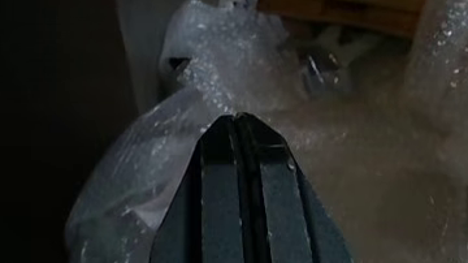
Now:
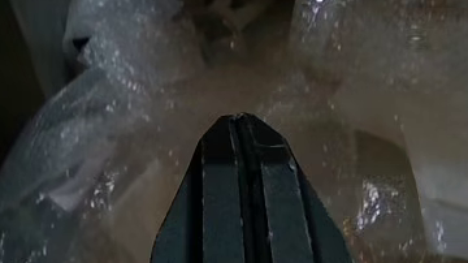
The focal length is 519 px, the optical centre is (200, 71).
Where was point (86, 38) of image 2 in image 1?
[185, 59]
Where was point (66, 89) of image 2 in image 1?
[160, 106]
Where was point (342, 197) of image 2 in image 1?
[445, 255]
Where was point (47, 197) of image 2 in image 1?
[132, 211]
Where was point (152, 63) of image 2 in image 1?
[252, 90]
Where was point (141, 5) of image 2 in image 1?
[244, 31]
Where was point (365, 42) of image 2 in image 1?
out of view
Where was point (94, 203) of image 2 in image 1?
hidden
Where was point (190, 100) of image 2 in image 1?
[287, 133]
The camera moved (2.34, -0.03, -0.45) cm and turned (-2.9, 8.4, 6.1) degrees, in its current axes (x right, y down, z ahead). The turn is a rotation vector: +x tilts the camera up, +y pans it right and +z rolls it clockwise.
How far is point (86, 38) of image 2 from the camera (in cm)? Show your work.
Same point in image 1: (185, 59)
Lens distortion: small
Corrected for the turn = (185, 59) rotated by (2.9, -8.4, -6.1) degrees = (105, 38)
Shift in x = 105 − 86 = 19 px
Pixels from centre = 105 − 200 = -95 px
Depth = (focal length × move right − pixels from centre × move ahead) / shift = (519 × 2.34 − (-95) × (-0.45)) / 19 = (1214.46 − 42.75) / 19 = 1171.71 / 19 = 61.7 cm
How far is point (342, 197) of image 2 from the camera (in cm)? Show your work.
Same point in image 1: (445, 255)
Lens distortion: small
Corrected for the turn = (445, 255) rotated by (2.9, -8.4, -6.1) degrees = (370, 195)
Shift in x = 370 − 342 = 28 px
Pixels from centre = 370 − 200 = 170 px
Depth = (focal length × move right − pixels from centre × move ahead) / shift = (519 × 2.34 − 170 × (-0.45)) / 28 = (1214.46 − (-76.5)) / 28 = 1290.96 / 28 = 46.1 cm
